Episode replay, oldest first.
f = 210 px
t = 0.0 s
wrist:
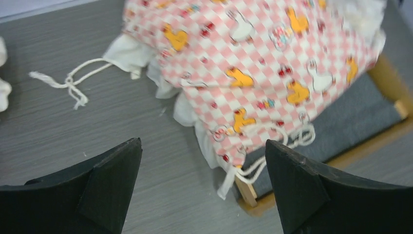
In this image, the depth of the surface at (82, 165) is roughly 4 in.
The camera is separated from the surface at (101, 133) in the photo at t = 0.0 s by 18 in.
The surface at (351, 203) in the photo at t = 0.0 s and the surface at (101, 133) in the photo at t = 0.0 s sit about 19 in from each other.
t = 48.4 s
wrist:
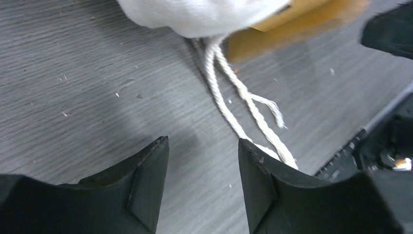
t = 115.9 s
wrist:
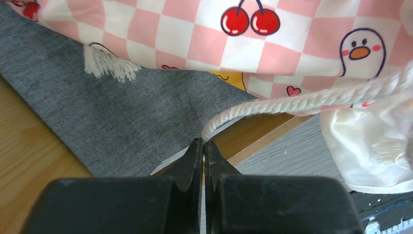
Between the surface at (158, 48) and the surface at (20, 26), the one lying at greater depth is the surface at (20, 26).
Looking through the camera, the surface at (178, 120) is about 7 in away.
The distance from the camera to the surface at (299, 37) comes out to 4 in.
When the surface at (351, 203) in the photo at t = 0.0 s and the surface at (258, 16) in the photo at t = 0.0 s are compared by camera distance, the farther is the surface at (258, 16) in the photo at t = 0.0 s.
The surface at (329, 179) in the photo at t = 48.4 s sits 10 in from the camera.
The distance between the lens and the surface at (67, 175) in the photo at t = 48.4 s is 5 in.
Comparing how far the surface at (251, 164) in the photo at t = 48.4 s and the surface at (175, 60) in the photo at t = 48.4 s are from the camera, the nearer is the surface at (251, 164) in the photo at t = 48.4 s.
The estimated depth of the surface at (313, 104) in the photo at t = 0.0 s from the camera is 13 in.
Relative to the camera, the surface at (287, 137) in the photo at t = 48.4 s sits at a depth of 9 in.
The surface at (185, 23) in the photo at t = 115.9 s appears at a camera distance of 4 in.
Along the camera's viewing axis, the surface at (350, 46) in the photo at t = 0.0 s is 12 in out.
